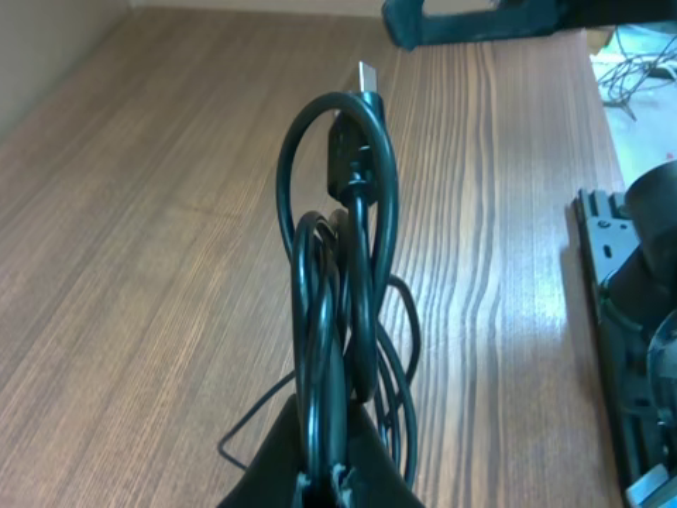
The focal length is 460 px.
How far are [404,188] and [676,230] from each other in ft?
0.920

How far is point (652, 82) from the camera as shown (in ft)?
6.774

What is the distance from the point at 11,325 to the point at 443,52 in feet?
2.203

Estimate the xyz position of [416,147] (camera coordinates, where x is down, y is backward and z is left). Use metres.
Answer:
(-0.133, -0.575, -0.098)

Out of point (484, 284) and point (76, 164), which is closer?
point (484, 284)

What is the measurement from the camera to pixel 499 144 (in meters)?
0.575

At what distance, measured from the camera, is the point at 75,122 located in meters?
0.629

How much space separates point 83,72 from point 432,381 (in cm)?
69.8

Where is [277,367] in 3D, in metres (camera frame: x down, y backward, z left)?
(0.100, -0.400, 0.054)

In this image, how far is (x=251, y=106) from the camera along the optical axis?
0.638 metres

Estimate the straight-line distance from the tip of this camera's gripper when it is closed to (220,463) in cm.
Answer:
30.1

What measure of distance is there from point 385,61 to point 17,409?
63.7 cm

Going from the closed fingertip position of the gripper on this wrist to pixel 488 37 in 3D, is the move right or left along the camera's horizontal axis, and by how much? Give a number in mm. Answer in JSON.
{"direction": "right", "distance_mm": 62}

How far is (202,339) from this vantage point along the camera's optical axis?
16.47 inches

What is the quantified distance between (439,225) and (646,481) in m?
0.280

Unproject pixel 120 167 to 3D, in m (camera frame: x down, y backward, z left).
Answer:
(-0.109, -0.568, 0.275)

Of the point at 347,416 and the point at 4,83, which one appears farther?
the point at 4,83

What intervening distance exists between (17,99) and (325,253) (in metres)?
0.747

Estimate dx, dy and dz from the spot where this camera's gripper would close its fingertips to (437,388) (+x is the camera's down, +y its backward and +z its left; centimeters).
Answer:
(7.9, -29.1, -8.7)

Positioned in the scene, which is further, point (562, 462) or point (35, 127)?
point (35, 127)

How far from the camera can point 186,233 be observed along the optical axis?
0.498m

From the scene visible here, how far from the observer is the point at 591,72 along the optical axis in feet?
2.192

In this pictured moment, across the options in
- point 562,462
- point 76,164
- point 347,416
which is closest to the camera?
point 347,416

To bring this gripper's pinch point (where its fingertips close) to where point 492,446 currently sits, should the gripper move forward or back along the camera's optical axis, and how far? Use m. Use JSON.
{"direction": "forward", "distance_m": 0.262}

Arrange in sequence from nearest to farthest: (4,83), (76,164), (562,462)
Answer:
(562,462), (76,164), (4,83)

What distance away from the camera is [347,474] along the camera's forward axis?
0.062m

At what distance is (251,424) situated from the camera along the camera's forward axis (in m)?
0.371
